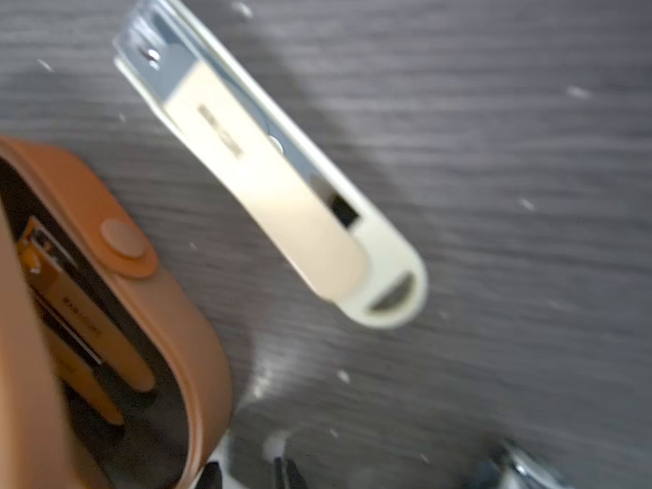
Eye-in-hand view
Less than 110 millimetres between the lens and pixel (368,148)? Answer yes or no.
yes
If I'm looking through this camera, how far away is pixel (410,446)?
Pixel (410,446) is at a depth of 86 millimetres.
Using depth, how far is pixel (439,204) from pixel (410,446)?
Between pixel (439,204) and pixel (410,446), the distance is 52 millimetres.
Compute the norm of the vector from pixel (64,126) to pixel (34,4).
distance from pixel (64,126) to pixel (34,4) is roughly 32 millimetres
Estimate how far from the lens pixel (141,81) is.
Along the camera's viewing axis, pixel (141,81) is 77 millimetres out.
